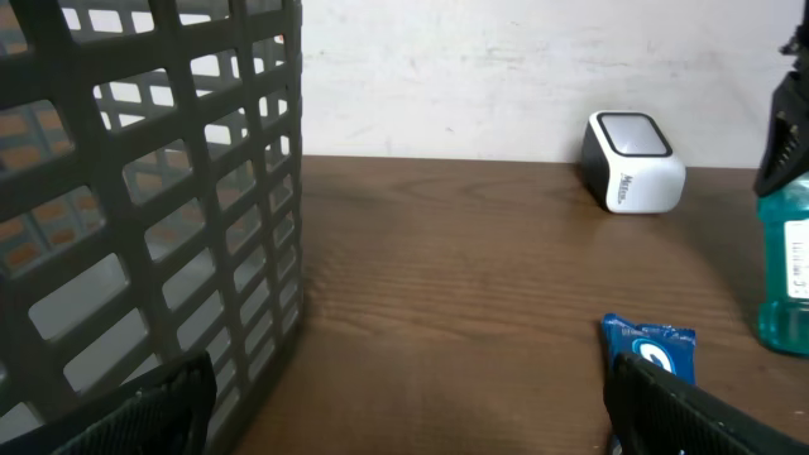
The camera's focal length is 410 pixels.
Prompt: What's the horizontal offset of the blue Oreo pack seen at (664, 343) from the tool tip in this view?
Response: right by 18.0 centimeters

Prompt: Approach-axis distance from fingertips to the blue Oreo pack seen at (664, 343), please.
Response: approx. 14.9 centimeters

